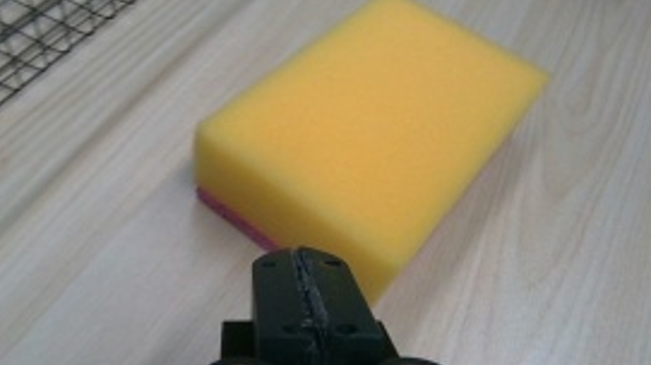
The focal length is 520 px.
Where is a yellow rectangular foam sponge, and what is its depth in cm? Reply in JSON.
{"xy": [344, 154], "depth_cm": 14.9}
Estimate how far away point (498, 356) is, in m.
0.155
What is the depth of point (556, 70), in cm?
22.7
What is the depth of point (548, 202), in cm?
18.8
